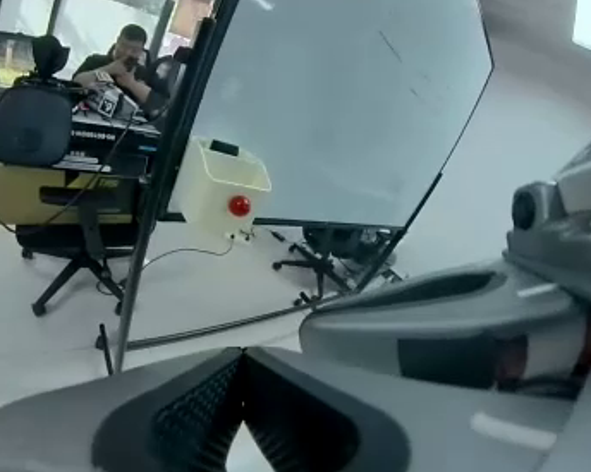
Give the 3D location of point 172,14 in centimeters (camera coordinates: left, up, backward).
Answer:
(163.8, 329.4, -272.8)

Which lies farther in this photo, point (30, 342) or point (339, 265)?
point (339, 265)

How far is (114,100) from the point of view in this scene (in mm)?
592

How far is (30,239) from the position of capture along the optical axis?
57.2 cm

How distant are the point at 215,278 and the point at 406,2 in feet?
5.18

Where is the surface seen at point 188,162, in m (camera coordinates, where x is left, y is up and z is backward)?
(0.155, 0.109, -0.346)

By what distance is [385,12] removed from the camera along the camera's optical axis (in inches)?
16.91

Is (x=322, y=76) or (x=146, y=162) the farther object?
(x=146, y=162)

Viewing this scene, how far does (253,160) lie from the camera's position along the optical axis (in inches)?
17.32

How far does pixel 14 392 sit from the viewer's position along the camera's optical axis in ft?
1.59

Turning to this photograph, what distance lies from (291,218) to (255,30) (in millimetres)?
423

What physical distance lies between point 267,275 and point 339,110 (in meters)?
1.53

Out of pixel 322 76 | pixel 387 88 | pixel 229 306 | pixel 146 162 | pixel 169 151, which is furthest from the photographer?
pixel 229 306

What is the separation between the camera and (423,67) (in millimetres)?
622

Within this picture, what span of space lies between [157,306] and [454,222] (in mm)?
2270

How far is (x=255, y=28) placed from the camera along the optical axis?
0.30 meters

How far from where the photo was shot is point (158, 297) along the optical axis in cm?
121.3

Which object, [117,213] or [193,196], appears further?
[117,213]

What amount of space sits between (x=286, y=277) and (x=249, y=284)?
1.217 feet

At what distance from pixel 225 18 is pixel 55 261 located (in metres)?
1.40

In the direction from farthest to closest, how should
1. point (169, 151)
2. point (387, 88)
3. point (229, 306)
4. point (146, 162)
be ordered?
point (229, 306) > point (146, 162) > point (387, 88) > point (169, 151)

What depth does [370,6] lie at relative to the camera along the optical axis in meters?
0.40

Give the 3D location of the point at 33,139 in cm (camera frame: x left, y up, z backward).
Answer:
(68.1, 25.0, -43.4)
